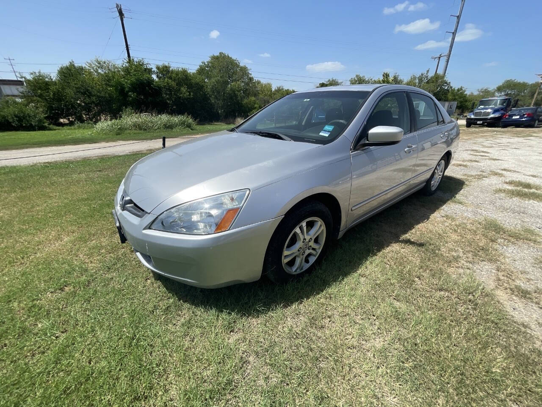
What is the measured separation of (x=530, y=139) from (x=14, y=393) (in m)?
17.3

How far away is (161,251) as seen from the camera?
1693 millimetres

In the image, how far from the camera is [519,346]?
64.3 inches

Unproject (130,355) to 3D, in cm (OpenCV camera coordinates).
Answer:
(-85, 92, 155)

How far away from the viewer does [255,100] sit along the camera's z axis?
46.3m

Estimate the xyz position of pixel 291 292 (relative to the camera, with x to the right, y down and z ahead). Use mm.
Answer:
(169, 714, 2053)

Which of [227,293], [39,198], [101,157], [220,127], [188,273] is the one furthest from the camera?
[220,127]

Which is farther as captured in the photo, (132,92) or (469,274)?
(132,92)

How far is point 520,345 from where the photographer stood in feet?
5.37

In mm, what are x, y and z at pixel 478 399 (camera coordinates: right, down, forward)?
(1098, 1033, 1349)

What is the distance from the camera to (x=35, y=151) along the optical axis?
31.0ft

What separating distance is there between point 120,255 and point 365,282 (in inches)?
92.0

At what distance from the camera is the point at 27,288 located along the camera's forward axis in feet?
6.77

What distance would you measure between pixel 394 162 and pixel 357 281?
1.39m

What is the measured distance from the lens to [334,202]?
2.26 metres

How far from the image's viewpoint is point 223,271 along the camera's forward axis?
171cm

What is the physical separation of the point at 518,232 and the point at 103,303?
14.4 ft

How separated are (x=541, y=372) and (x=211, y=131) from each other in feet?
61.1

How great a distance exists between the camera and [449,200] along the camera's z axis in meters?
4.03

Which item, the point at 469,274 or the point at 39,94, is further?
the point at 39,94

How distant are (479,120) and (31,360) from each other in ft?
81.3

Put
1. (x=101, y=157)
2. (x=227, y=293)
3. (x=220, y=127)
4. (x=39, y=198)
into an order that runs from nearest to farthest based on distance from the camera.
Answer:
(x=227, y=293), (x=39, y=198), (x=101, y=157), (x=220, y=127)
